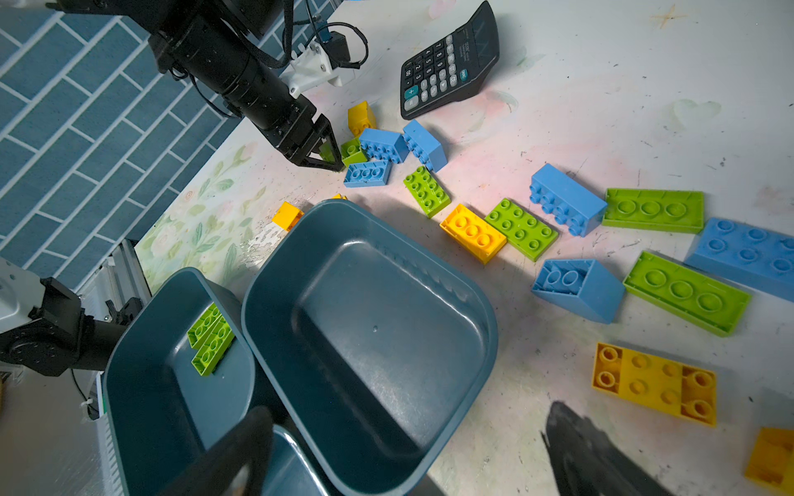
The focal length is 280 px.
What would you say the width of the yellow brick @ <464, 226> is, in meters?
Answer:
I'd estimate 0.032 m.
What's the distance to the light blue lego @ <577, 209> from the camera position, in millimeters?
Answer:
Approximately 236 mm.
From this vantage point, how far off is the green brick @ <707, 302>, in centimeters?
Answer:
It's 19.9 cm away.
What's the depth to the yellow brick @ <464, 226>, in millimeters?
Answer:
Roughly 293 mm.
